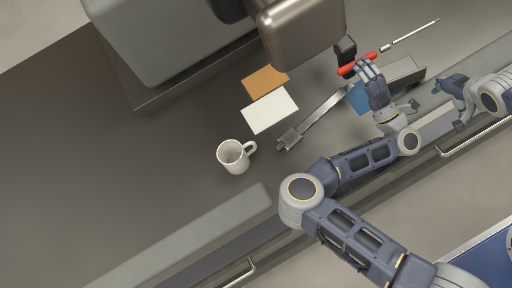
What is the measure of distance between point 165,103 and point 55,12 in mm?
2025

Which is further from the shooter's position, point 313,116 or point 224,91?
point 224,91

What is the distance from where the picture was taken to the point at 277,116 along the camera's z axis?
1.40m

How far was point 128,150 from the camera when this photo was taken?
1.48 metres

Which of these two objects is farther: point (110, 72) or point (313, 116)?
point (110, 72)

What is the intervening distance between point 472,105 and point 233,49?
76.6 cm

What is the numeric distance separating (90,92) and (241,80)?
0.54 m

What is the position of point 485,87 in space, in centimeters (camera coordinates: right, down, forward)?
(41.6, -10.3, 86.1)

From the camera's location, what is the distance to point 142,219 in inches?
53.80

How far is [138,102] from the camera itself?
148.5 cm

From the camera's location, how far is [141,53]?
4.380 feet

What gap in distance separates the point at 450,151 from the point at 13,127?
1462 millimetres

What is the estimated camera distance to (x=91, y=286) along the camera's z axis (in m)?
1.31

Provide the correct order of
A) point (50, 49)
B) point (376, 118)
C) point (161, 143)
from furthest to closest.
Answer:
point (50, 49) → point (161, 143) → point (376, 118)

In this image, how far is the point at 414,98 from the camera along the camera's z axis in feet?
4.31

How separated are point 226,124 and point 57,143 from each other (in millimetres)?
578

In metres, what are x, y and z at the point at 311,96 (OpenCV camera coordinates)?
(0.164, -0.141, 1.406)

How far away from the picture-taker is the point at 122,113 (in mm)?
1546

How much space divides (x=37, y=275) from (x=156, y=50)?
73.4 cm

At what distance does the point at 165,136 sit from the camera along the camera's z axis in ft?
4.82

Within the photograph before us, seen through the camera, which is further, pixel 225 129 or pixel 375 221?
pixel 375 221

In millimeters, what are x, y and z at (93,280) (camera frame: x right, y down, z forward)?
(-450, 378, 1314)

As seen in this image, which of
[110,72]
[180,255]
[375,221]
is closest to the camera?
[180,255]
